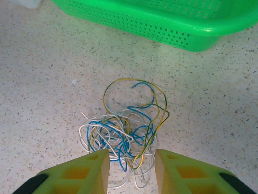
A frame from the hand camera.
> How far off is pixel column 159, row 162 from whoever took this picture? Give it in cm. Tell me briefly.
Pixel column 159, row 162 sits 7.9 centimeters from the camera.
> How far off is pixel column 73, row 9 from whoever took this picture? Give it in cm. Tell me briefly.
Pixel column 73, row 9 sits 27.0 centimeters from the camera.
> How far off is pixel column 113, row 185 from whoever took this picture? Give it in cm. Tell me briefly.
Pixel column 113, row 185 sits 21.3 centimeters from the camera.
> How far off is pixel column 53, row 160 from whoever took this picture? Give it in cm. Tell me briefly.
Pixel column 53, row 160 sits 24.1 centimeters from the camera.
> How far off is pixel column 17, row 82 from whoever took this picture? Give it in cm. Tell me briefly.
Pixel column 17, row 82 sits 30.2 centimeters from the camera.
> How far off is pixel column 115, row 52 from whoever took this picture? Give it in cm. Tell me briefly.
Pixel column 115, row 52 sits 27.7 centimeters from the camera.
